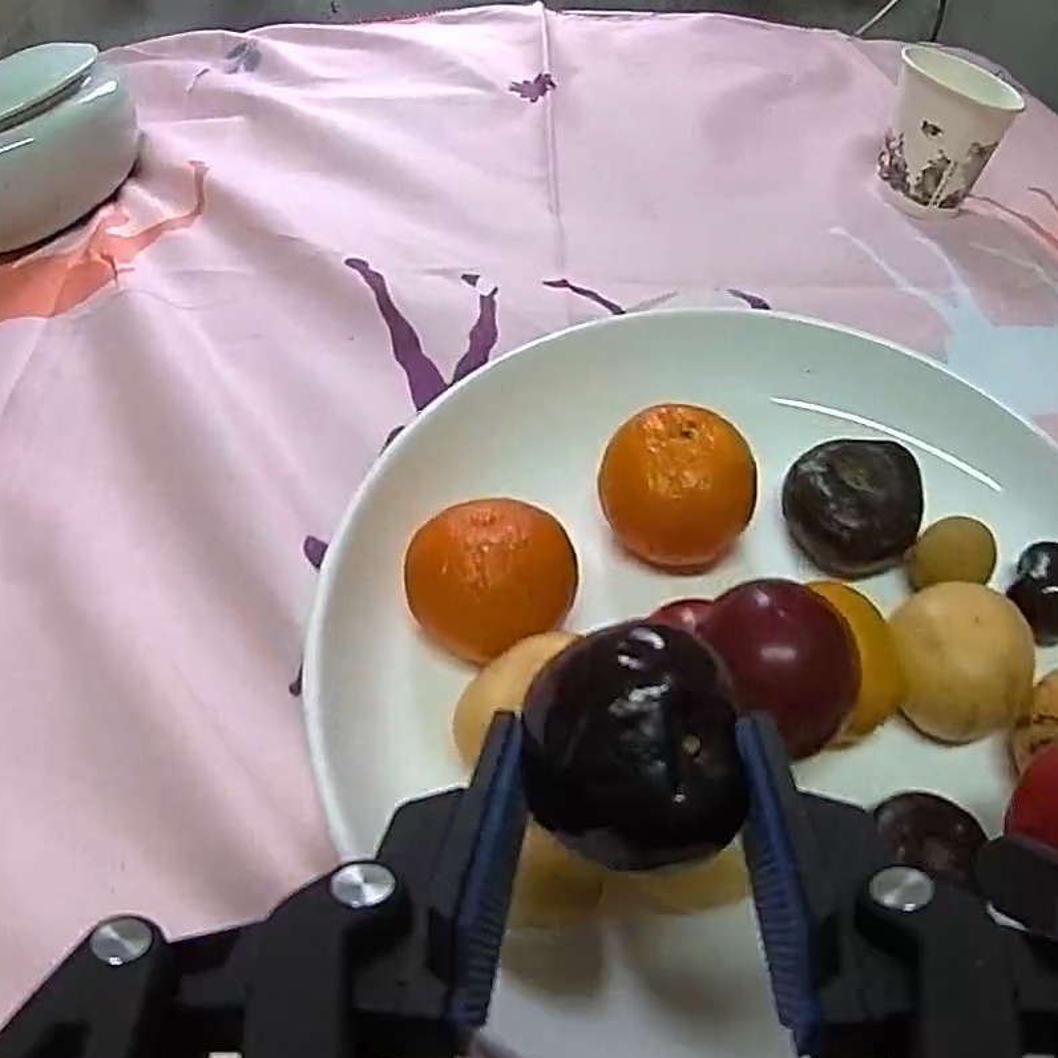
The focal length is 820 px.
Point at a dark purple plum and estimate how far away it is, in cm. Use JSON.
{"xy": [633, 746], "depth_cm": 10.4}
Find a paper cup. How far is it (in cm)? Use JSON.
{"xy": [949, 128], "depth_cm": 36.6}
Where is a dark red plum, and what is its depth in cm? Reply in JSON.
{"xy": [783, 662], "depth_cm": 16.5}
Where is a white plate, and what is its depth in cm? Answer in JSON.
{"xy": [896, 374], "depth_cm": 28.0}
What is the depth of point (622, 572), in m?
0.243
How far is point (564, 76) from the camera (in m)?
0.461
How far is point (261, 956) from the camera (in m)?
0.064
